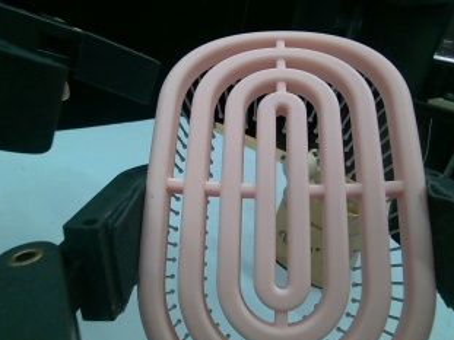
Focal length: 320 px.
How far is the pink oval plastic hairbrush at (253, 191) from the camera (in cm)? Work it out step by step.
Physical size ≈ 6.3 cm
Edge pixels: (148, 191), (424, 191)
Size in the image = 424 − 148 = 276 px
Distance from the camera = focal length × physical size ÷ size in the image = 320 × 6.3 ÷ 276 = 7.3 cm
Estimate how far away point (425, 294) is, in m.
0.07
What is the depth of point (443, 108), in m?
1.01
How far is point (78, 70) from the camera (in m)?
0.16
